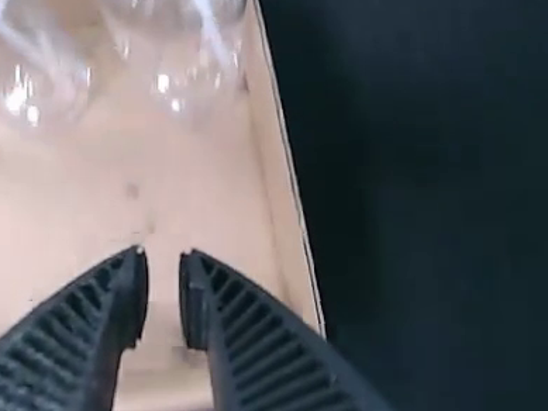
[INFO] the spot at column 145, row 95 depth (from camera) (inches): 9.9
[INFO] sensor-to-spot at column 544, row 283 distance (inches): 9.9
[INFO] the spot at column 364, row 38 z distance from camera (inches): 10.5
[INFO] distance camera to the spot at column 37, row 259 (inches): 9.0
